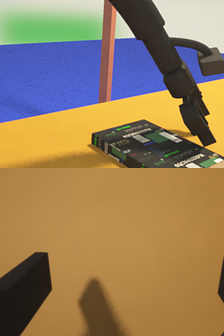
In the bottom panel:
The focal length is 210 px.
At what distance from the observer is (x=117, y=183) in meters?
0.153

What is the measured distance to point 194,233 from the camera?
5.20 inches

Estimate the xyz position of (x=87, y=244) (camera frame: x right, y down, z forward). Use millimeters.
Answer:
(-17, -5, 149)

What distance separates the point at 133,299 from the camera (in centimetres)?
13.4

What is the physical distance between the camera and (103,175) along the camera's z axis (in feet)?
0.516

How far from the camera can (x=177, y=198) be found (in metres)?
0.140

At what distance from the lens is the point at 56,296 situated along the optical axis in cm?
14.7

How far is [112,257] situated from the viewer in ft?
0.469

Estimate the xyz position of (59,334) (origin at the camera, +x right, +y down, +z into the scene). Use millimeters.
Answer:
(-32, 51, 141)

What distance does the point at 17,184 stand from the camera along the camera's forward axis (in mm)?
174

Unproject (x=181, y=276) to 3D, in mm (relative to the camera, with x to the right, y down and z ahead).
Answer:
(44, 15, 129)

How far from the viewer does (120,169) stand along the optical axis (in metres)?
0.155
